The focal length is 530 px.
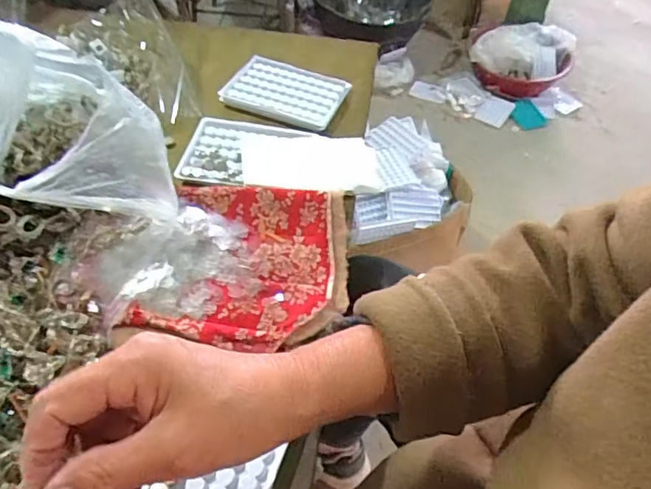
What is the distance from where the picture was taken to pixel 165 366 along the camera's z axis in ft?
0.777

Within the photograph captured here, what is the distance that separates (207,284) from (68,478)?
216 mm

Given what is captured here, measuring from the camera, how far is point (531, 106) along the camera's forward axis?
67.45 inches

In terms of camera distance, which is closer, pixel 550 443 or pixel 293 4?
pixel 550 443

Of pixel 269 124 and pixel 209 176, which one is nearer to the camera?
pixel 209 176

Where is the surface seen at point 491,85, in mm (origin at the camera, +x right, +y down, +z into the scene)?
(556, -531, 1753)

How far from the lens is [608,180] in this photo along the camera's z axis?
5.431ft

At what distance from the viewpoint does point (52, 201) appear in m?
0.394

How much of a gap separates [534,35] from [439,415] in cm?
172.5

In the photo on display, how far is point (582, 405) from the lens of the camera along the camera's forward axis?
234mm

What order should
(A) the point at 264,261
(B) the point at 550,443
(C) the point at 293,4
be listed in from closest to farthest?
(B) the point at 550,443
(A) the point at 264,261
(C) the point at 293,4

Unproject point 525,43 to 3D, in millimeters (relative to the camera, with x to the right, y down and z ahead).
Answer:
(634, -634, 1661)

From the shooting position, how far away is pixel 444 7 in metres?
1.830

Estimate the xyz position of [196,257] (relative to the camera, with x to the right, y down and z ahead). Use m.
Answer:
(-0.107, 0.011, 0.438)

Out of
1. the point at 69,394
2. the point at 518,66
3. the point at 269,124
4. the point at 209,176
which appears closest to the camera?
the point at 69,394

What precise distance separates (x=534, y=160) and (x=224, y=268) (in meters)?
1.446

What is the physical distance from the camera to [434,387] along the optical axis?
0.905 ft

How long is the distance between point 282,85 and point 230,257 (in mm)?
256

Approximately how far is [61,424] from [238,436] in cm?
7.6

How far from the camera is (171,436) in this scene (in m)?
0.226

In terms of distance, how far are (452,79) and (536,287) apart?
5.561ft

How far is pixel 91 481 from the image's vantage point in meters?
0.221

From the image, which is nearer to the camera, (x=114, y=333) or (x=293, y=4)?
(x=114, y=333)
